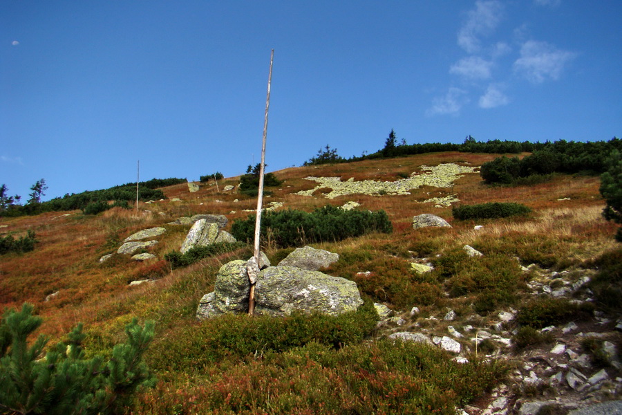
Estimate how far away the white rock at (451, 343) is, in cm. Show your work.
Edge pixels: (440, 340), (460, 350)
Physical size ≈ 38.7 cm
Size in the image = √((460 - 440)² + (350 - 340)²) = 22 px
Focal length ≈ 320 px
Depth = focal length × physical size / size in the image = 320 × 38.7 / 22 = 562.9 cm
